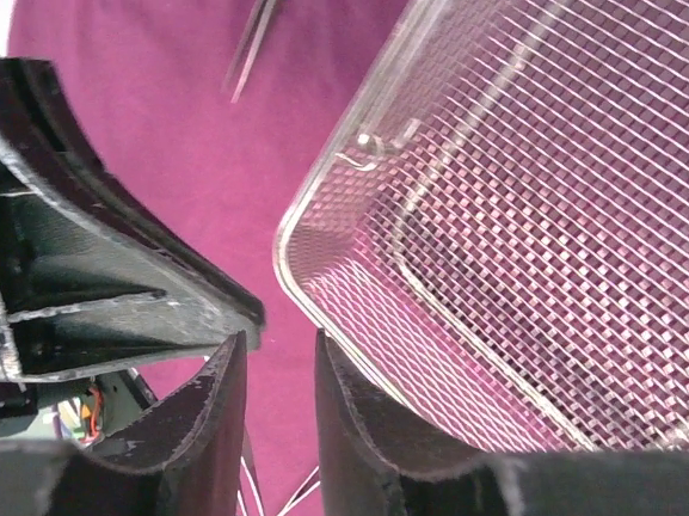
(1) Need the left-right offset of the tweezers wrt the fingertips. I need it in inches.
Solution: left 0.7 inches
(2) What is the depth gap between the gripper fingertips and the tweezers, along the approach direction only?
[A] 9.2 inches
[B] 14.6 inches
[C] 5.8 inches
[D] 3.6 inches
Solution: [A]
